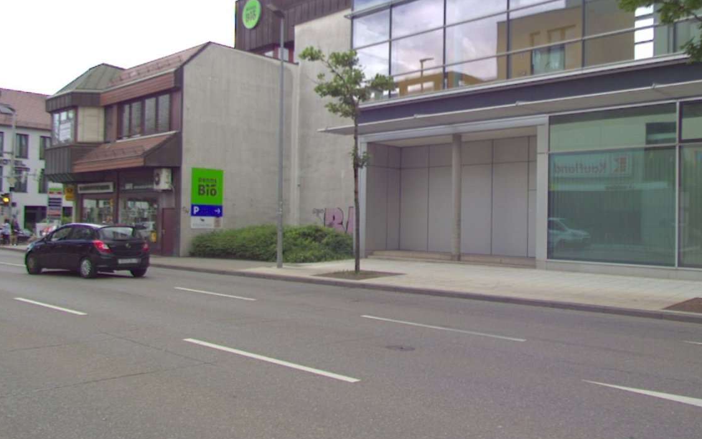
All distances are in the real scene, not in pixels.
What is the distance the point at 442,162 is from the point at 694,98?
30.2ft

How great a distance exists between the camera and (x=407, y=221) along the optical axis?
2367cm

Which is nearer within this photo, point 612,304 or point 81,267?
point 612,304

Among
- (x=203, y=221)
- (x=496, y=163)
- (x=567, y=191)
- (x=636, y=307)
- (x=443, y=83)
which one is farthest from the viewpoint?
(x=203, y=221)

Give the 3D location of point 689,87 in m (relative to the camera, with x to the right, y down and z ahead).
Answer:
(8.07, -3.04, 14.06)

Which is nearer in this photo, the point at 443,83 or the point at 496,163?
the point at 496,163

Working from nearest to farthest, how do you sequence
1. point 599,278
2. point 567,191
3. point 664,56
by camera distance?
point 599,278
point 664,56
point 567,191

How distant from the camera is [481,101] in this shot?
740 inches

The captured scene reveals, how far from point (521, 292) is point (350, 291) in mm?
3680

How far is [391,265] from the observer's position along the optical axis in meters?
18.4

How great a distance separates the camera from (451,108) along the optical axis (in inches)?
696

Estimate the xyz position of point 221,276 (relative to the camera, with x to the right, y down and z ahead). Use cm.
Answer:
(-346, 148, 1719)

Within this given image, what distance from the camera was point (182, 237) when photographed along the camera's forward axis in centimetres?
2649

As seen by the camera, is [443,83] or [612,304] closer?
[612,304]

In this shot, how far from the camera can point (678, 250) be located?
47.8ft

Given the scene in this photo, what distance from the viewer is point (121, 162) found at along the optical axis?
27.6 meters

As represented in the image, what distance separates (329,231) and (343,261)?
11.2 ft

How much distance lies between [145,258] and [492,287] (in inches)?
366

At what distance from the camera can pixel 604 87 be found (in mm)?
14307

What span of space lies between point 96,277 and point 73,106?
1808 cm

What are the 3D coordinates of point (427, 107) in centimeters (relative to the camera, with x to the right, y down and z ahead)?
(257, -362, 2045)

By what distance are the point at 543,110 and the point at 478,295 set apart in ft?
23.6

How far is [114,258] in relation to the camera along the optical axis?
54.0 feet
